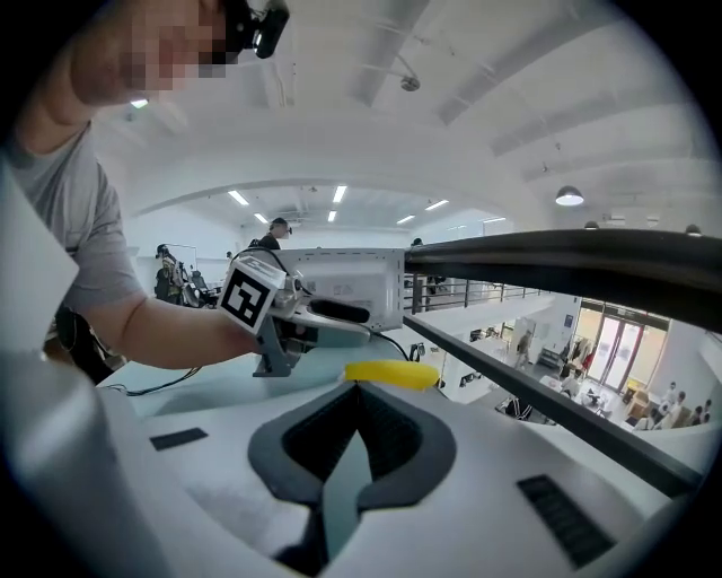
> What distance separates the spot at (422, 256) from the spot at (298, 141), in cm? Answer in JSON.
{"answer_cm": 257}
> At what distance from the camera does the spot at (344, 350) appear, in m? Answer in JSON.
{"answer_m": 0.41}
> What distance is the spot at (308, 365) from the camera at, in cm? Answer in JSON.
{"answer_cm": 35}
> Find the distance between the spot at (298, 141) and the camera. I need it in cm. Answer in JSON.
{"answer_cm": 176}
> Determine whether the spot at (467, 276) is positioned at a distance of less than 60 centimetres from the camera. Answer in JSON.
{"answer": true}
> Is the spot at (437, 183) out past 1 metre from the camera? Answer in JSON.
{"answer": true}
